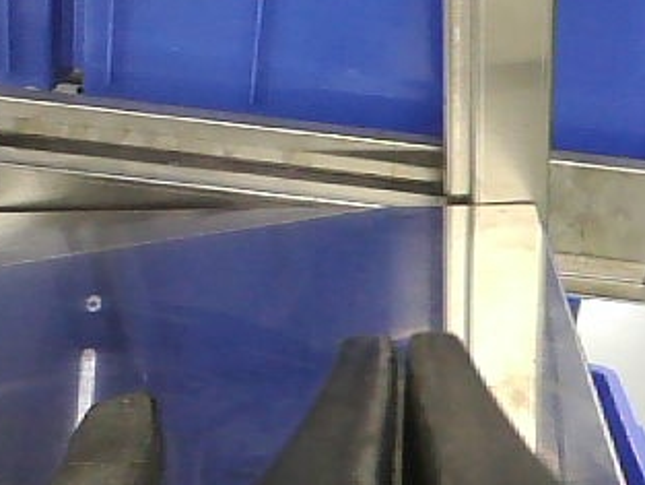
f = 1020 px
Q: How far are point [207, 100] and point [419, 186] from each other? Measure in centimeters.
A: 16.4
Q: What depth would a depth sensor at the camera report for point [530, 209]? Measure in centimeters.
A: 61.4
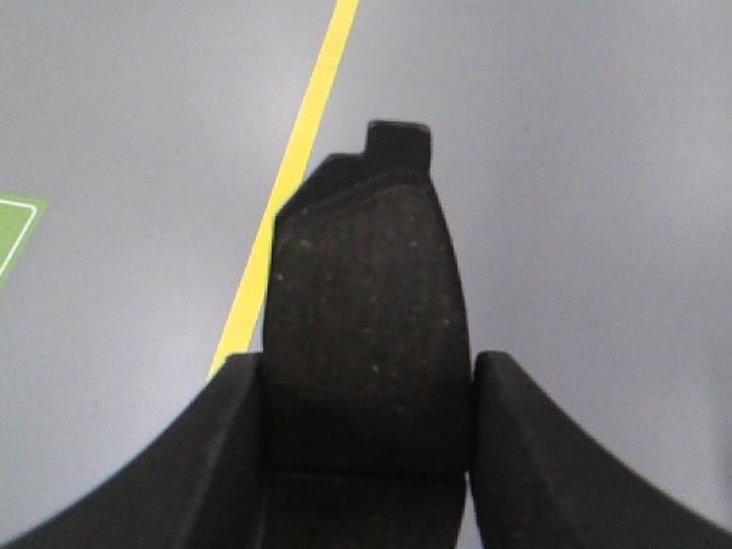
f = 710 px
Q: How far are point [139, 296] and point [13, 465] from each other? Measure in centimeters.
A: 32.8
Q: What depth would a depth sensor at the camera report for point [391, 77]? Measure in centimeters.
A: 156.3
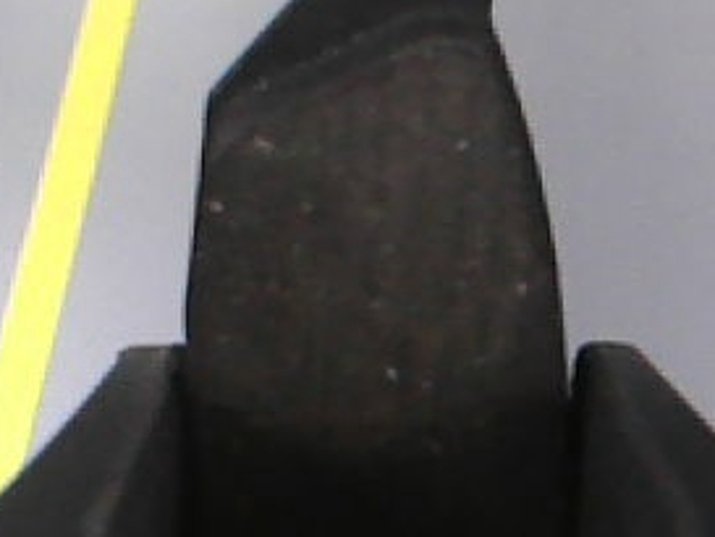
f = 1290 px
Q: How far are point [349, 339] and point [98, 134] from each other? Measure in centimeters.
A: 129.1
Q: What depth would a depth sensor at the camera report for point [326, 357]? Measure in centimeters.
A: 11.6
